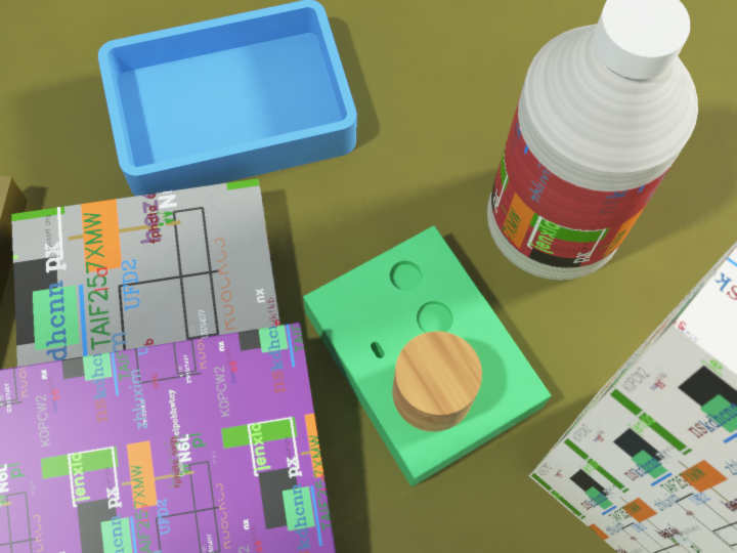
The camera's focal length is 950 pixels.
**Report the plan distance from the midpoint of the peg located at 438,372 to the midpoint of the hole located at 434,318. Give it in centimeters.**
about 3.4 cm

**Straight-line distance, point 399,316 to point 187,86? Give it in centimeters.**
about 16.9 cm

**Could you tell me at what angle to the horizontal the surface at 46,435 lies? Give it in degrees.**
about 11°

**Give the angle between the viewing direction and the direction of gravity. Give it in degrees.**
about 22°

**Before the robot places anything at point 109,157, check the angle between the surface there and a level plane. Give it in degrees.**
about 0°

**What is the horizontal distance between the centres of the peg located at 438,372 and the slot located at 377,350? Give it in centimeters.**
about 3.0 cm

